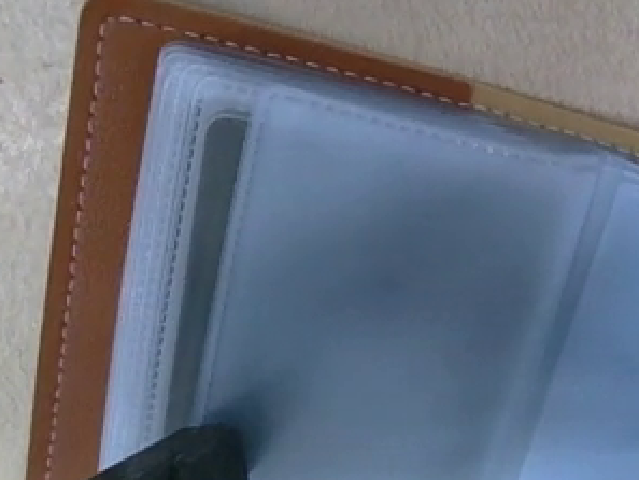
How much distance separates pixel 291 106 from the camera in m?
0.132

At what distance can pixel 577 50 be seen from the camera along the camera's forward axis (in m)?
0.144

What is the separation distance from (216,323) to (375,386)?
26 mm

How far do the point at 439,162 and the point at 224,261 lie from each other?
0.115 ft

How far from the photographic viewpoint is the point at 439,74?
0.476 feet

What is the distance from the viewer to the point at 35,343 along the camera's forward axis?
0.171 m

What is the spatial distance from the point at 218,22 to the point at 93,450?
0.075 metres

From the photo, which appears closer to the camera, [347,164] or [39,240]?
[347,164]

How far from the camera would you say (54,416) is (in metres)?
0.166

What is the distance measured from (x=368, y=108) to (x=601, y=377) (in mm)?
59

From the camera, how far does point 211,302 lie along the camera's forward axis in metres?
0.145

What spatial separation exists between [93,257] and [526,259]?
0.222 ft

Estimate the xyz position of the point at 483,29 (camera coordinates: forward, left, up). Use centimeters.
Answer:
(14.4, -2.6, 3.3)

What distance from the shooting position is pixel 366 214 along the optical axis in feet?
0.451

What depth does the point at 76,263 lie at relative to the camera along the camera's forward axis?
15.6 cm

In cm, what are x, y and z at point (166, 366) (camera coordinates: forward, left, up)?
(15.0, 2.3, -2.0)

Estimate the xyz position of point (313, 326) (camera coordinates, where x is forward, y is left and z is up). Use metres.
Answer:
(0.144, 0.000, -0.013)

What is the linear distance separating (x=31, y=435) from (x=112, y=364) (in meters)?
0.028

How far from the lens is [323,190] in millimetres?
137
